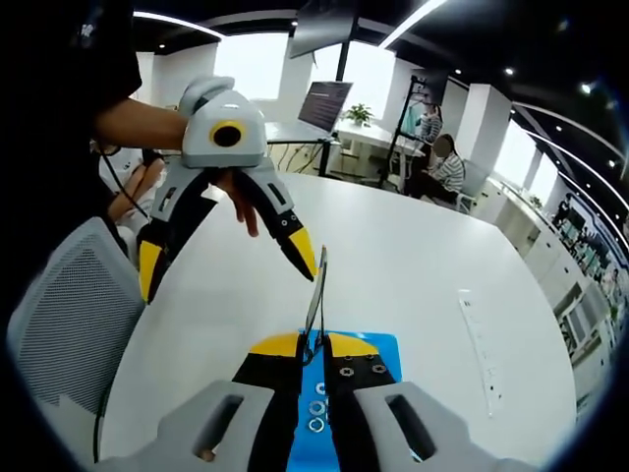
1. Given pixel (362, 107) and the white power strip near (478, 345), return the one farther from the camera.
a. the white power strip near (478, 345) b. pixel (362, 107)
b.
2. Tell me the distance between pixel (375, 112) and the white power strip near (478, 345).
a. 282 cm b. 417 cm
b.
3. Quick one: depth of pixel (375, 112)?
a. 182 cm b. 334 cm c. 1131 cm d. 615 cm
b.
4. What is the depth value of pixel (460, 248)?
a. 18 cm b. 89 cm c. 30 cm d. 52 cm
d.
